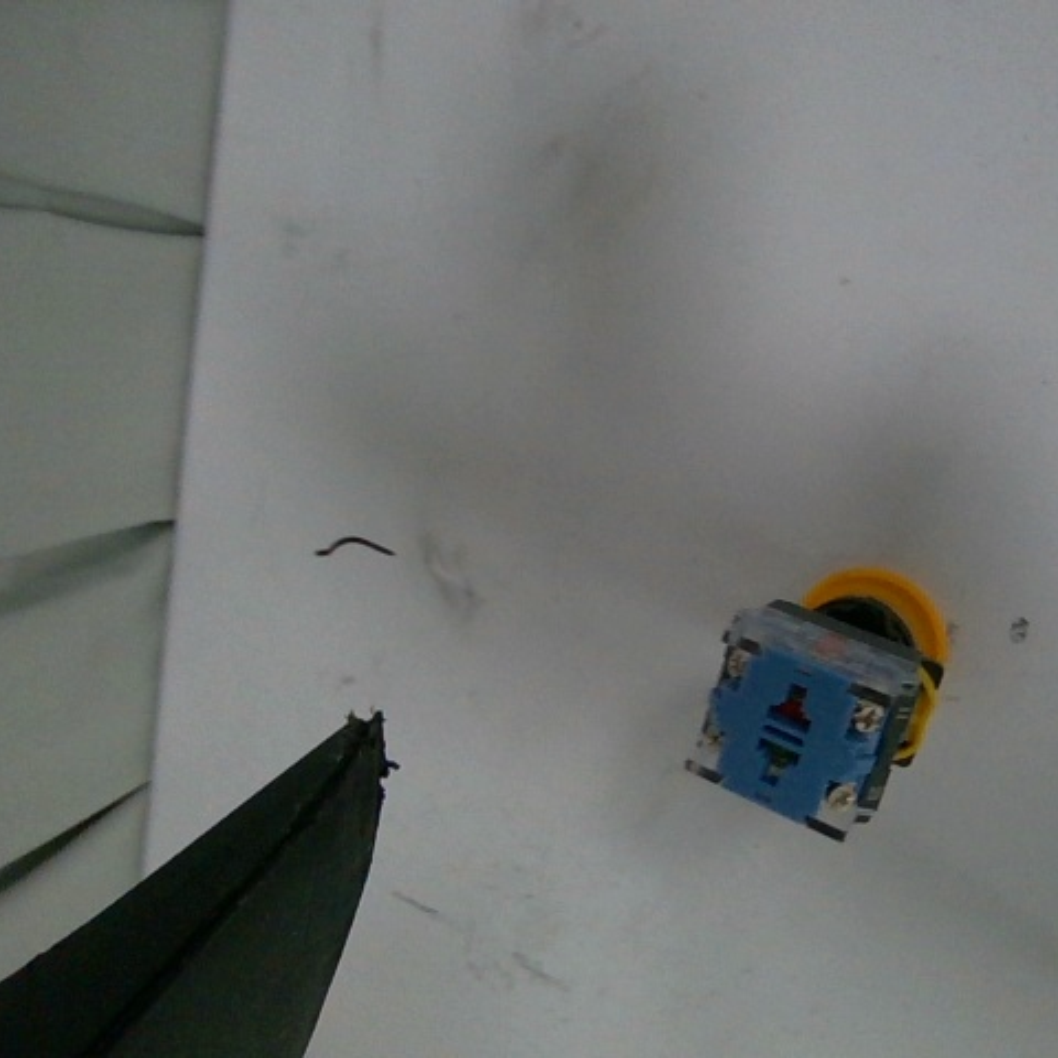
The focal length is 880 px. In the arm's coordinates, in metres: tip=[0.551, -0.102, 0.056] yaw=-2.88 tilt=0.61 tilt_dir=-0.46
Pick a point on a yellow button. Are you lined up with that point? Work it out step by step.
Yellow button: pixel (812, 719)
Where the gripper would land if lowered vertically: (929, 568)
Offset right in the picture ≈ -0.006 m
Offset up in the picture ≈ -0.017 m
Picture right, in the arm's axes = (cos(yaw), sin(yaw)) = (cos(-2.88), sin(-2.88)) = (-0.966, -0.259)
Picture up, in the arm's axes = (-sin(yaw), cos(yaw)) = (0.259, -0.966)
Move = offset right × picture right + offset up × picture up = -0.006 × (-0.966, -0.259) + (-0.017) × (0.259, -0.966) = (0.001, 0.018) m
Target = tip + move = (0.551, -0.102) + (0.001, 0.018) = (0.552, -0.084) m
Distance to move = √(0.001² + 0.018²) = 0.018 m
Lined up (within 0.02 m)? 0.018 < 0.02, so yes
